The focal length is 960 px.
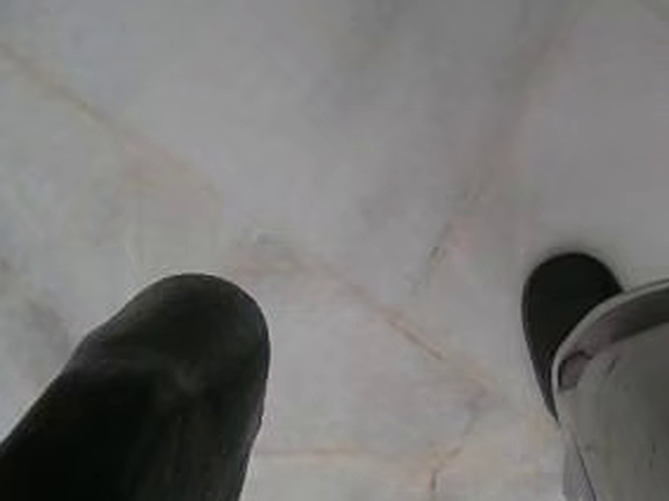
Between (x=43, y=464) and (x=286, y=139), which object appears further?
(x=286, y=139)

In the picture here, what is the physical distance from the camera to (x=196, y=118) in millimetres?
599

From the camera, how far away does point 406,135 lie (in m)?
0.578

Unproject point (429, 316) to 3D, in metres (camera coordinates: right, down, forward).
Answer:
(0.058, 0.040, 0.581)

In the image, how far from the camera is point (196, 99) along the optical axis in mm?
598

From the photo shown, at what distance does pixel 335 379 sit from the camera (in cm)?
59.4

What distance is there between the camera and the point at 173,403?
0.078 meters

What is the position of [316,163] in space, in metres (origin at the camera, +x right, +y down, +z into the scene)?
(-0.009, -0.052, 0.588)

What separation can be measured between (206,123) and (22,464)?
0.538 m

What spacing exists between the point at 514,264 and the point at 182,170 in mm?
207

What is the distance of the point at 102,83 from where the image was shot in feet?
1.989

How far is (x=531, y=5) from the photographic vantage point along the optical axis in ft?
1.839

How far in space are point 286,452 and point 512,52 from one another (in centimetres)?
27.9

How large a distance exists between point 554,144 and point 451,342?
0.441ft

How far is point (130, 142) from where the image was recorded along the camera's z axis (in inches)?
23.88

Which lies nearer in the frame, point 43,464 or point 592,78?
point 43,464

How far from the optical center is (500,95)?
0.567m

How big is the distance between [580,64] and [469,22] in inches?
2.76

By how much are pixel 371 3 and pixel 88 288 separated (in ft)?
0.795

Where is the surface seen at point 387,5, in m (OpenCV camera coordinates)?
(0.032, -0.144, 0.575)

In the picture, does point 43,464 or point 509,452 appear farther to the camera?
point 509,452
